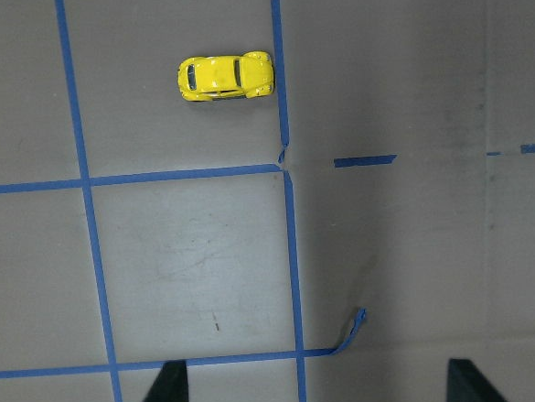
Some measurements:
How far is the yellow beetle car from the end effector fingertips (centimetres)? Return JSON.
=> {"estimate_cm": 36.7}
